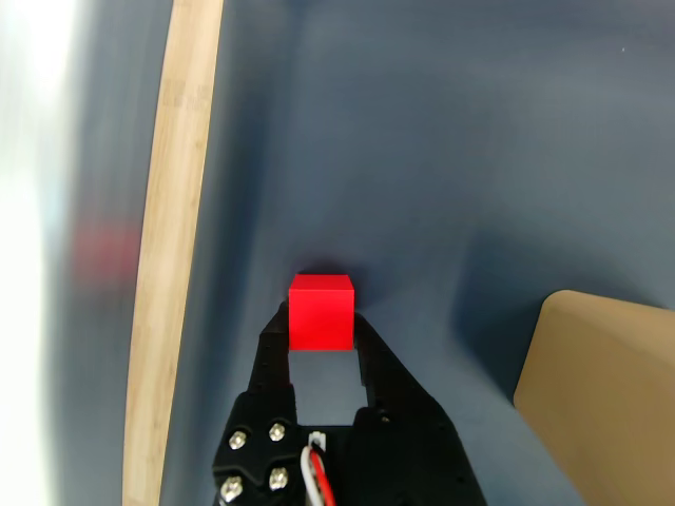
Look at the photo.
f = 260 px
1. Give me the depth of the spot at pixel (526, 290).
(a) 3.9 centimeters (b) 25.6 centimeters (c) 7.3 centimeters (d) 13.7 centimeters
d
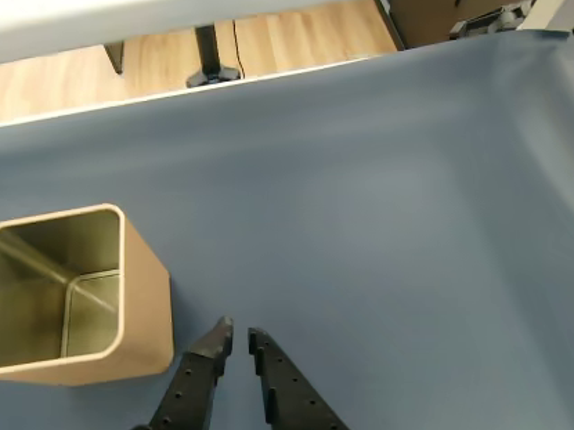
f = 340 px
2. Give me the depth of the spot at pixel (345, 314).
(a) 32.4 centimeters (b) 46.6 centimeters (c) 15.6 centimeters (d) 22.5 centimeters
d
